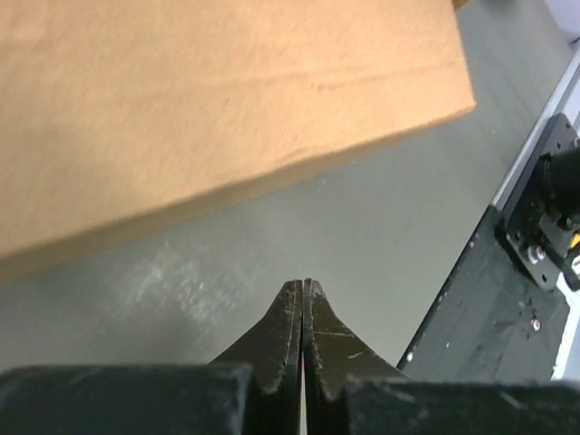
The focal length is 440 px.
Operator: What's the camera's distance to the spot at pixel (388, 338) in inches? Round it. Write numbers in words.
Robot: nine inches
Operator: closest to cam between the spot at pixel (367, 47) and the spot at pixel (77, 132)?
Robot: the spot at pixel (77, 132)
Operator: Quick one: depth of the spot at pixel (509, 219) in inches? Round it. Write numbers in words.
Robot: thirteen inches
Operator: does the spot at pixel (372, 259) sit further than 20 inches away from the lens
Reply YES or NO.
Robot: NO
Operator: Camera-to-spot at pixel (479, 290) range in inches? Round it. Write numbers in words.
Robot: eleven inches
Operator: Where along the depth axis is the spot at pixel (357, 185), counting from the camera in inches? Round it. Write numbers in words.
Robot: ten inches
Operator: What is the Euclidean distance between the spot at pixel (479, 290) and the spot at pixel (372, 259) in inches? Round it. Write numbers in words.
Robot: four inches
